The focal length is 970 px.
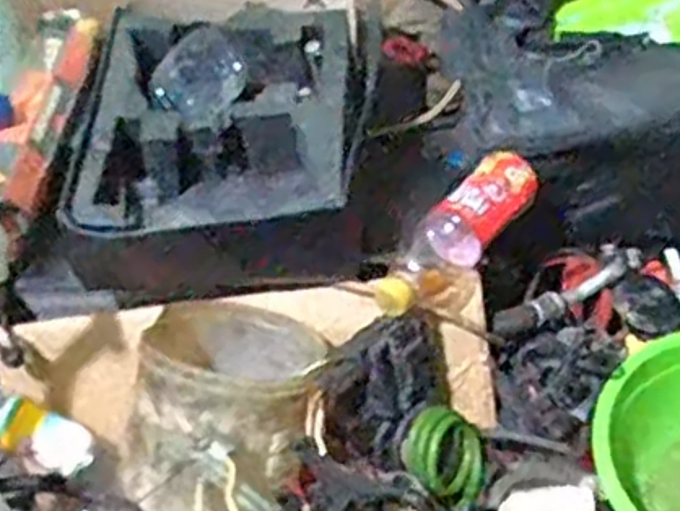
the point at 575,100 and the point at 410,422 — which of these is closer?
the point at 410,422

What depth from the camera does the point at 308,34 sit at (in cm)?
87.1

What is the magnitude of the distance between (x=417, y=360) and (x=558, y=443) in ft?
0.416

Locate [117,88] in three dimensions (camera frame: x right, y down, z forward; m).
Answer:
(-0.191, -0.143, 0.851)

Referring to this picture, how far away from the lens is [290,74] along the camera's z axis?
2.766 feet

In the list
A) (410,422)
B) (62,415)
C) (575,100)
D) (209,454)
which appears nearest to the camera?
(209,454)

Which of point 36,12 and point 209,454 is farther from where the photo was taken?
point 36,12

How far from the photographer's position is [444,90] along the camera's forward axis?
0.940 m

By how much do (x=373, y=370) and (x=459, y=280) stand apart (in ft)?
0.414

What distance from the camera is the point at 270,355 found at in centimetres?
79.5

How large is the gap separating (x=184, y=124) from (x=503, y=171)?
10.68 inches

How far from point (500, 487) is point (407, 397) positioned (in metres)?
0.109

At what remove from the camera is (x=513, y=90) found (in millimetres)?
861

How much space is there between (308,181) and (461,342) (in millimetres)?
193

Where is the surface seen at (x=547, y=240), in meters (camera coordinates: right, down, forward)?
(0.196, -0.015, 0.911)

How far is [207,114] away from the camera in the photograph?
32.56 inches

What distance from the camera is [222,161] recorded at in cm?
80.1

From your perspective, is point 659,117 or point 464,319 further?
point 659,117

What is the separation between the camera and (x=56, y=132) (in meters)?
0.891

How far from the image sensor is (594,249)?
0.928 metres

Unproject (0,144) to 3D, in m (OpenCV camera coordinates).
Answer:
(-0.291, -0.095, 0.852)

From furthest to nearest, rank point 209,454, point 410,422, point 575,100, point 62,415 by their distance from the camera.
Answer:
point 575,100, point 62,415, point 410,422, point 209,454

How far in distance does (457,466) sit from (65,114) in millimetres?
477
